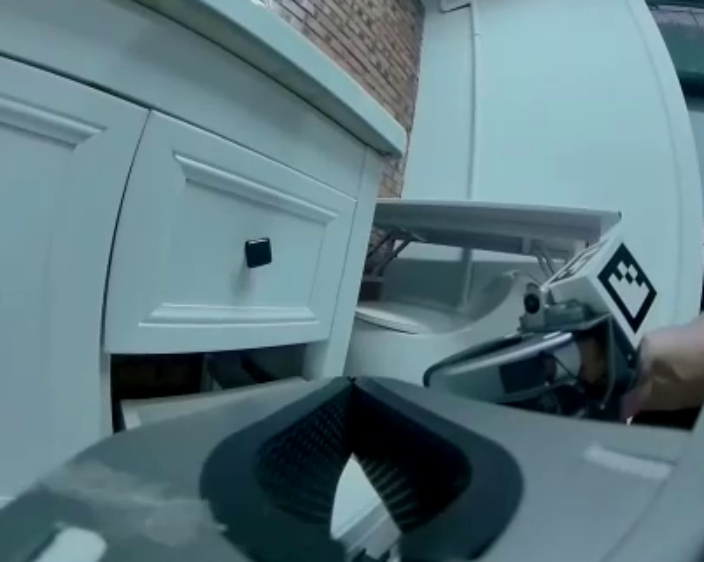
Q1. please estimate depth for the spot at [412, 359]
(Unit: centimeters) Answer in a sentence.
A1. Seen from the camera, the spot at [412, 359] lies at a depth of 65.9 cm.

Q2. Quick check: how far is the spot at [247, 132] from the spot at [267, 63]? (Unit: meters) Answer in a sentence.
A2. The estimated distance from the spot at [267, 63] to the spot at [247, 132] is 0.081 m.

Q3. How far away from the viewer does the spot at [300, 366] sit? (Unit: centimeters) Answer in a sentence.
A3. From where the picture was taken, the spot at [300, 366] is about 43.3 cm away.

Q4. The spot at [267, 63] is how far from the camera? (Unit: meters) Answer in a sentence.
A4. Measured from the camera, the spot at [267, 63] is 0.217 m away.

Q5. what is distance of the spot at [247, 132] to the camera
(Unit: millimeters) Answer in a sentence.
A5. The spot at [247, 132] sits 239 mm from the camera.

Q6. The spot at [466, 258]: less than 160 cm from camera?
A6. yes

